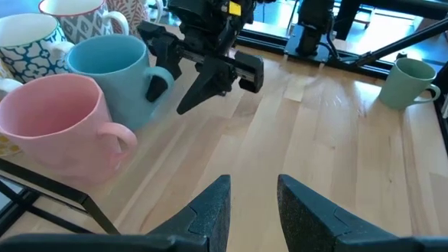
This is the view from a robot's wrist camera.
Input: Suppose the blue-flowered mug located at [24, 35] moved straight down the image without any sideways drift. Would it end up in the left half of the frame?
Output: Yes
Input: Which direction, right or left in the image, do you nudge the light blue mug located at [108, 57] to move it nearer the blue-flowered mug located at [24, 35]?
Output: Left
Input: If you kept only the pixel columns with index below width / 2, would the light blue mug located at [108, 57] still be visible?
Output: Yes
